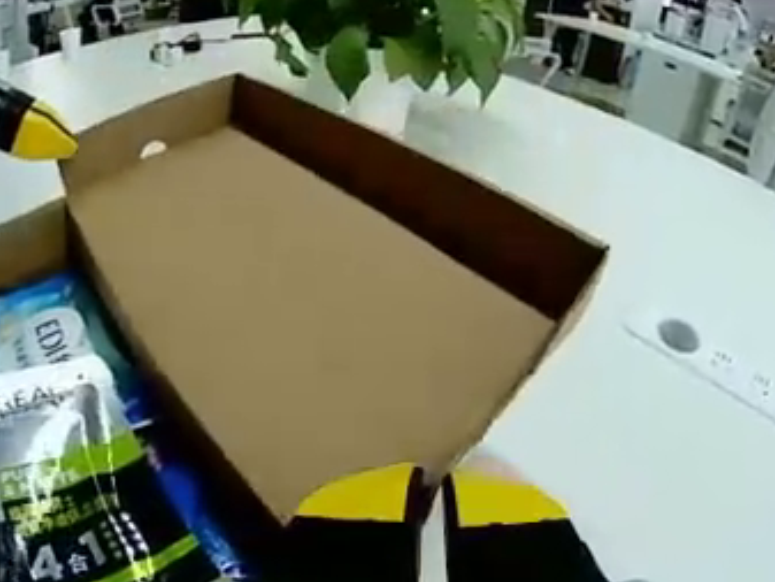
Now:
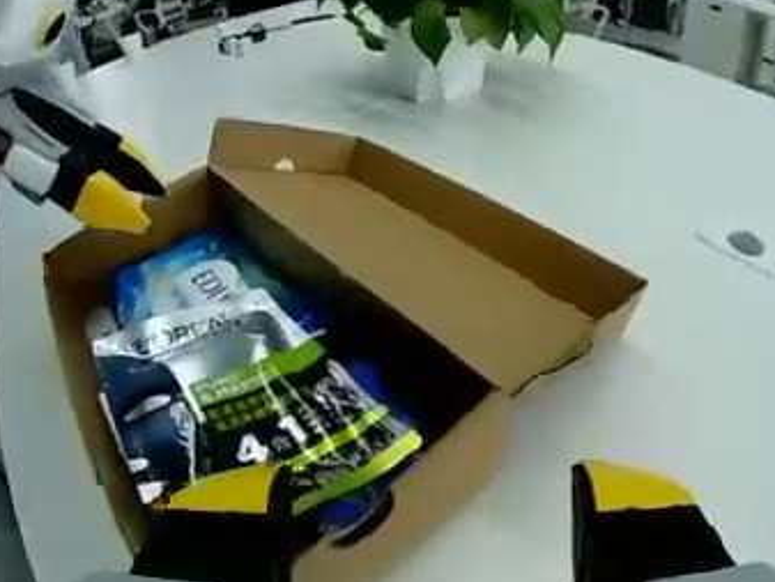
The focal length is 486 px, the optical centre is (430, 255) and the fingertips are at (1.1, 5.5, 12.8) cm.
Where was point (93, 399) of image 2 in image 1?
out of view
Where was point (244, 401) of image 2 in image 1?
[48, 501]
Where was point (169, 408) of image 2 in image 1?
out of view
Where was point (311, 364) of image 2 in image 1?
[127, 465]
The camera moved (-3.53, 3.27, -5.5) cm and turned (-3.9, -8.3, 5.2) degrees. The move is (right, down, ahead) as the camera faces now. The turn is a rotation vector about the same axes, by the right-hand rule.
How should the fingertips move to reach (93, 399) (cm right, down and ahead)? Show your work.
In image 1: out of view, so can't triangulate
Estimated depth ≈ 20.8 cm
Right of the camera ≈ -18.2 cm
Down from the camera ≈ 7.8 cm
From the fingertips = (right, down, depth) − fingertips = (-18.2, 7.8, 20.8) − (1.1, 5.5, 12.8) = (-19.3, 2.3, 8.0) cm
If I closed now, would that point be between the fingertips? no
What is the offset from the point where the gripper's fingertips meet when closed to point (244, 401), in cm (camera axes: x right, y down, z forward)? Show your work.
In image 1: (48, 501)
Lens distortion: too large to triangulate
Estimated depth ≈ 21.3 cm
Right of the camera ≈ -8.9 cm
Down from the camera ≈ 7.0 cm
From the fingertips = (right, down, depth) − fingertips = (-8.9, 7.0, 21.3) − (1.1, 5.5, 12.8) = (-10.0, 1.5, 8.5) cm
If I closed now, would that point be between the fingertips? no
